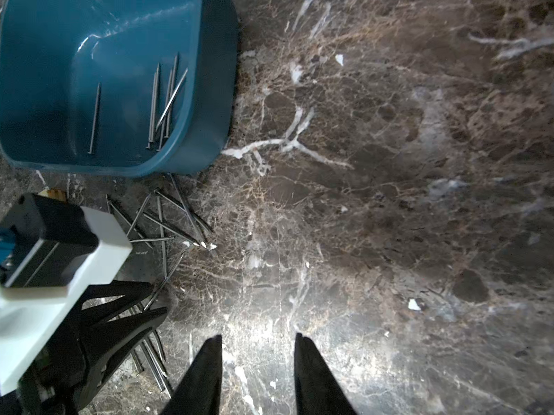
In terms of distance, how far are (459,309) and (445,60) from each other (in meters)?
0.136

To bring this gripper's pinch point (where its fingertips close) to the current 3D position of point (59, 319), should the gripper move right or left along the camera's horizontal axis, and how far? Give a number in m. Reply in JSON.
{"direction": "left", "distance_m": 0.105}

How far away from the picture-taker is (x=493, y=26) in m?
0.143

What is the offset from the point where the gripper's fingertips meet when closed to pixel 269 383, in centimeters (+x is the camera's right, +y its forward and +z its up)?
(0.2, 8.5, -7.5)

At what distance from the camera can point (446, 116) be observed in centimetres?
14.8

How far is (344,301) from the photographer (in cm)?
16.3

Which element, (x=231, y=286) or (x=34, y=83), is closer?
(x=231, y=286)

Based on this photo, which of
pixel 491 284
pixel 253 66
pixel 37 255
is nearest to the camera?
pixel 37 255

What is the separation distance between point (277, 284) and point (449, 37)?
0.181 meters

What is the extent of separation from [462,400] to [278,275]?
12.4cm

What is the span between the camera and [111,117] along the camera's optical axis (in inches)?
9.41

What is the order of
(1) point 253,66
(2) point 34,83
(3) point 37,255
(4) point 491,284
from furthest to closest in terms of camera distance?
(2) point 34,83
(1) point 253,66
(4) point 491,284
(3) point 37,255

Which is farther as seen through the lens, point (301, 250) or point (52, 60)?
point (52, 60)

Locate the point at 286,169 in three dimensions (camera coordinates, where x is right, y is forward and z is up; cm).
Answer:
(0.7, 17.8, 2.6)

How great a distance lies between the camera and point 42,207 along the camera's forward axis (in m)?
0.101

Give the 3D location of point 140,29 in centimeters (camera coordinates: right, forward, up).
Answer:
(-13.8, 22.7, 16.8)

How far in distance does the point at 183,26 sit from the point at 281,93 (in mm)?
118

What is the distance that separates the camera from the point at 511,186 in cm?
13.8

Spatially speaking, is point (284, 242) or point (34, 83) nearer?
point (284, 242)

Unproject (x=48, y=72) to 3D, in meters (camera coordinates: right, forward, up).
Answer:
(-0.253, 0.237, 0.140)

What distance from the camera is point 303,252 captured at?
0.173m

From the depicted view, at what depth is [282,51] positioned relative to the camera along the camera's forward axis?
7.14 inches

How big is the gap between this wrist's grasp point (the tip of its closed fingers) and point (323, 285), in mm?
85

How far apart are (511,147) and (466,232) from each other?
47 mm

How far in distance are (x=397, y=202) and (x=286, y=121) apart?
93mm

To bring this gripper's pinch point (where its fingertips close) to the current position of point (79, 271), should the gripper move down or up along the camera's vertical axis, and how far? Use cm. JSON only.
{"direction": "up", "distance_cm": 2.3}

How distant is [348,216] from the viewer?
16.4 cm
